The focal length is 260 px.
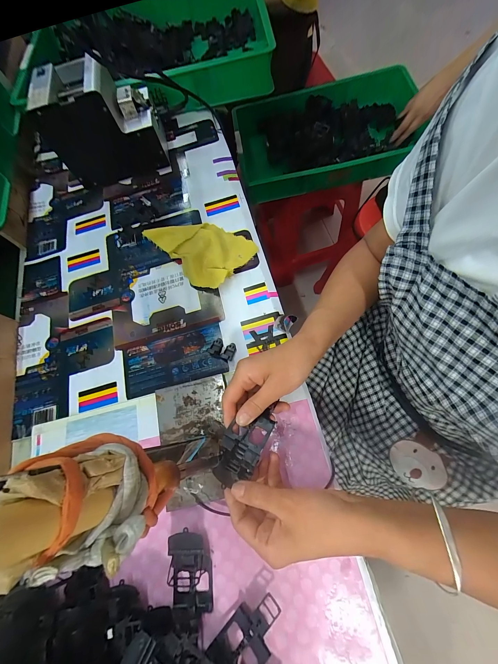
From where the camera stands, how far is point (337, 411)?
437 millimetres

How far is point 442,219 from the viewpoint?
0.697 ft

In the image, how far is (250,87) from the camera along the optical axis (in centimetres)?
51.2

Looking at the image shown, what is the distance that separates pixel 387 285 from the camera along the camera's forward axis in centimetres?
28.6

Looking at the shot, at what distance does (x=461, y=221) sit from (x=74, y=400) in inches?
19.81

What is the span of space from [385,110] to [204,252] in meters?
0.83

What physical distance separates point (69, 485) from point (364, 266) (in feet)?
1.24

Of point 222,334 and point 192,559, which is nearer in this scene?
point 192,559

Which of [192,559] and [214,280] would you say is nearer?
[192,559]

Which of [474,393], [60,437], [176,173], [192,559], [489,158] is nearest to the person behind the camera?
[489,158]

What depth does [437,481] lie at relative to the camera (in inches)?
15.10

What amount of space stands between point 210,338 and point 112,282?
210 millimetres

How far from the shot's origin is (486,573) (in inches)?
8.57

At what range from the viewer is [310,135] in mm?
769

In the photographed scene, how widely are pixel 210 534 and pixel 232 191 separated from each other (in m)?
0.54

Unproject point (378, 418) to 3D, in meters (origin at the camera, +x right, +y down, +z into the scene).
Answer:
(0.207, 0.139, 0.414)

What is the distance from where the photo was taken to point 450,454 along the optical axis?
14.68 inches

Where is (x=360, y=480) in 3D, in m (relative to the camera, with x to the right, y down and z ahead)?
(0.190, 0.253, 0.441)

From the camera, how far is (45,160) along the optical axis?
0.56 meters

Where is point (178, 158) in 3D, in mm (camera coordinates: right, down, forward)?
(-144, -355, 528)

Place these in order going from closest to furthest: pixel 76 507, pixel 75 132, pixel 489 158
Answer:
1. pixel 76 507
2. pixel 489 158
3. pixel 75 132

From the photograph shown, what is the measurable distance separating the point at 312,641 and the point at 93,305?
518 millimetres

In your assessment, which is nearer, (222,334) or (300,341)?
(300,341)
